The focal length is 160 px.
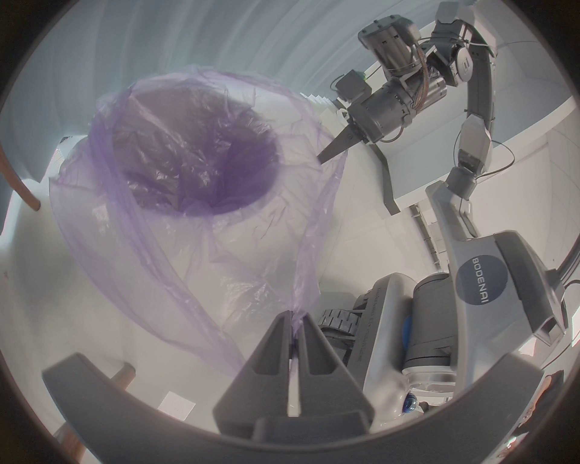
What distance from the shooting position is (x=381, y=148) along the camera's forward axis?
5.637ft

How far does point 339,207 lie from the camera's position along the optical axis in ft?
2.33

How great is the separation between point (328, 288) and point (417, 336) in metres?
0.34

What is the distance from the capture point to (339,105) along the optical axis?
1557 mm

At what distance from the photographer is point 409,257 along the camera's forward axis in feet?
3.65

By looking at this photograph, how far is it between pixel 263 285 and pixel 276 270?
0.06 meters

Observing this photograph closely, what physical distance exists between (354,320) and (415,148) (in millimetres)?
1979

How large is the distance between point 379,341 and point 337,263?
0.36 metres

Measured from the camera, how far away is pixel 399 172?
1289 mm

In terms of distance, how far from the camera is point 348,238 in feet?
2.19

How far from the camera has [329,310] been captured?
1.327 ft

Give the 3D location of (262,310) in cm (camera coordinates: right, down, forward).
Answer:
(-6.8, 18.9, 35.5)

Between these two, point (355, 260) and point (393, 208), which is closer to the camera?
point (355, 260)

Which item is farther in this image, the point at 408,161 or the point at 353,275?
the point at 408,161

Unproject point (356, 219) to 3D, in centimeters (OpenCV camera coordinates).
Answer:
(34.1, -6.6, 76.8)

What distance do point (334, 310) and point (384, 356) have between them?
0.622ft

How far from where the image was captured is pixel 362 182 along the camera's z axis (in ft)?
3.34

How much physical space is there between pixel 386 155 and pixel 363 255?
1784 mm

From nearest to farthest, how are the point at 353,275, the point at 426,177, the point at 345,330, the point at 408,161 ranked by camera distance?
the point at 345,330 < the point at 353,275 < the point at 426,177 < the point at 408,161

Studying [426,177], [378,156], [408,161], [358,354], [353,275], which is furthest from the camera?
[378,156]

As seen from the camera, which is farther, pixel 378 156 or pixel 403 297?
pixel 378 156

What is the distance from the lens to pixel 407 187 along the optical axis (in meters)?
1.05

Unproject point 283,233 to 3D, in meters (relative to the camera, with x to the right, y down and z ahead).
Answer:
(-0.021, 0.004, 0.493)
